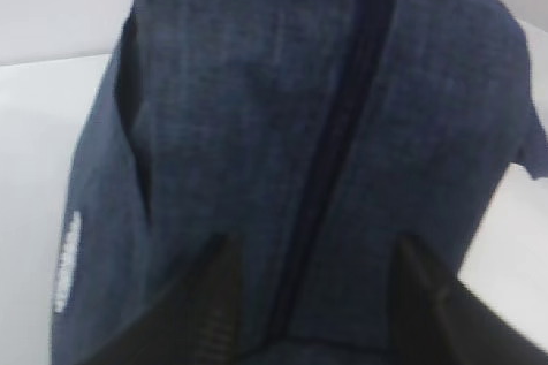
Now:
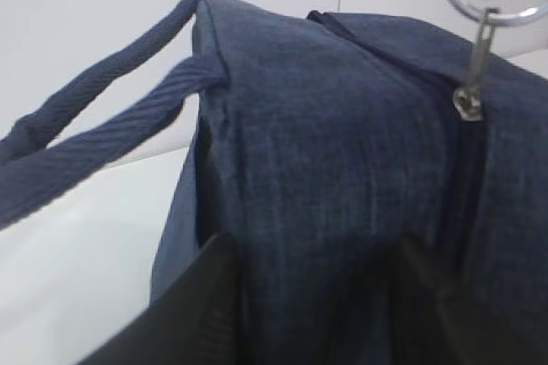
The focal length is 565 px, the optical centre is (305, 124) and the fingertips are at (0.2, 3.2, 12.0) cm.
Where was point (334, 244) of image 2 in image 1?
[237, 64]
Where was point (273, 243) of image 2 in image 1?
[176, 50]
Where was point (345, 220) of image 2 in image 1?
[250, 43]
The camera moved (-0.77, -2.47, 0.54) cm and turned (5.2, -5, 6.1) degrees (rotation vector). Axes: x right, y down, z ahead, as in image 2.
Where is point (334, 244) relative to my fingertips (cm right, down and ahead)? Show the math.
In image 1: (237, 64)
Lens distortion: small
Without the rotation = (237, 64) rotated by (-5.2, 5, -6.1) degrees = (284, 121)
Parallax in y = 121 - 244 = -123 px
Pixels from centre = 121 - 124 = -3 px
Depth = (focal length · move down - pixels from centre · move ahead) / parallax = (565 · (-2.47) - (-3) · 0.54) / (-123) = (-1395.55 - (-1.62)) / (-123) = -1393.93 / (-123) = 11.3 cm
Right of the camera = (x - centre x) · depth / focal length = (334 - 305) · 11.3 / 565 = 0.6 cm
Down from the camera = (y - centre y) · depth / focal length = (244 - 124) · 11.3 / 565 = 2.4 cm
From the fingertips = (right, down, depth) - fingertips = (0.6, 2.4, 11.3) - (0.2, 3.2, 12.0) = (0.4, -0.8, -0.7) cm
Would the fingertips close on that exact spot? yes
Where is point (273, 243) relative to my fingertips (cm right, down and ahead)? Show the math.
In image 1: (176, 50)
Lens distortion: small
Without the rotation = (176, 50) rotated by (-5.2, 5, -6.1) degrees = (223, 114)
Parallax in y = 114 - 243 = -129 px
Pixels from centre = 114 - 124 = -10 px
Depth = (focal length · move down - pixels from centre · move ahead) / parallax = (565 · (-2.47) - (-10) · 0.54) / (-129) = (-1395.55 - (-5.4)) / (-129) = -1390.15 / (-129) = 10.8 cm
Right of the camera = (x - centre x) · depth / focal length = (273 - 305) · 10.8 / 565 = -0.6 cm
Down from the camera = (y - centre y) · depth / focal length = (243 - 124) · 10.8 / 565 = 2.3 cm
From the fingertips = (right, down, depth) - fingertips = (-0.6, 2.3, 10.8) - (0.2, 3.2, 12.0) = (-0.8, -0.9, -1.2) cm
Would the fingertips close on that exact spot? maybe
